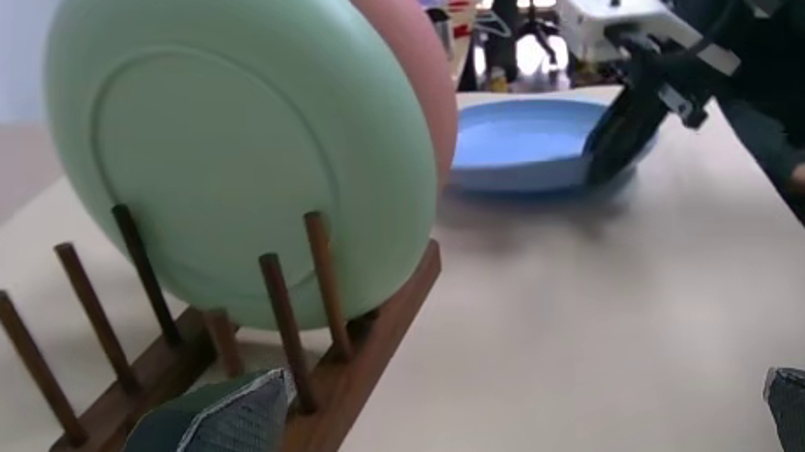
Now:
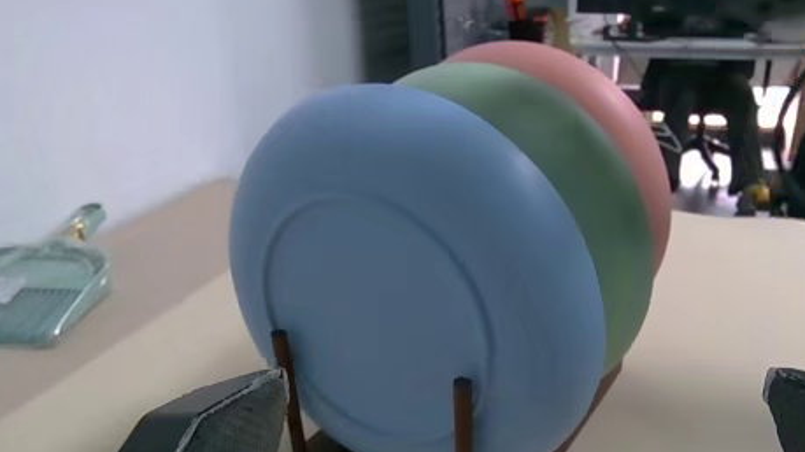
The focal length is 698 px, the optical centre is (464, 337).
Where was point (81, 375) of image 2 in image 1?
out of view
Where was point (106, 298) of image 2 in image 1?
out of view
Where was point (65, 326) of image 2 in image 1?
out of view
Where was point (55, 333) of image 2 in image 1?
out of view
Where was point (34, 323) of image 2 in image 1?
out of view
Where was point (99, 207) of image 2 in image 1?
out of view
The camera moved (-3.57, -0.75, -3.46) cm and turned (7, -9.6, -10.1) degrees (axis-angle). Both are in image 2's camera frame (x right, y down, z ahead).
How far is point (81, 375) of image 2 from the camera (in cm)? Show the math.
Same point in image 1: out of view, so can't triangulate
Depth ~ 46.9 cm
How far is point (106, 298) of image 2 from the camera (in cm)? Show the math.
Same point in image 1: out of view, so can't triangulate
Depth ~ 58.2 cm
